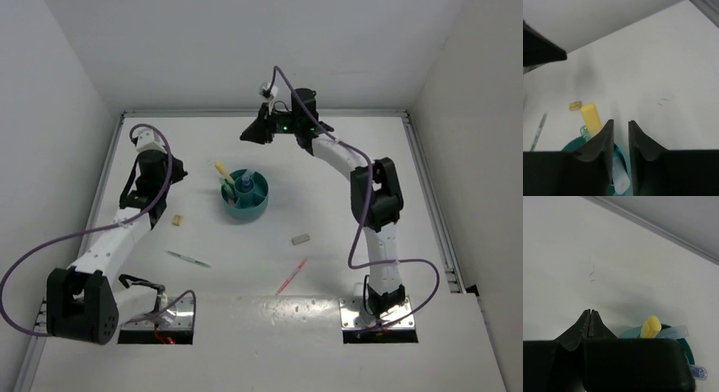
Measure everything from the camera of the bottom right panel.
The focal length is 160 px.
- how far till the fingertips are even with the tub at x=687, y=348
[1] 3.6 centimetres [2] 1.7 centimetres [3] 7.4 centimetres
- 1
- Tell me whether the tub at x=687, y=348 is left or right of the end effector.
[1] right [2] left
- 1
